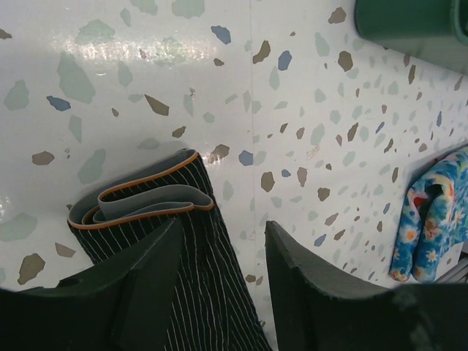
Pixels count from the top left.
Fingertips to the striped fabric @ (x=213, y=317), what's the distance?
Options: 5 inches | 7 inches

5 inches

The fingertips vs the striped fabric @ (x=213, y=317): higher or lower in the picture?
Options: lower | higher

higher

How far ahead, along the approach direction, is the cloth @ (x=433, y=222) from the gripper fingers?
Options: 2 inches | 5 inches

5 inches

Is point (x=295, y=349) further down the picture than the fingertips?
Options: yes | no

yes

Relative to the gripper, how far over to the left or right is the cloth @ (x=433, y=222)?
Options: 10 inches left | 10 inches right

10 inches right

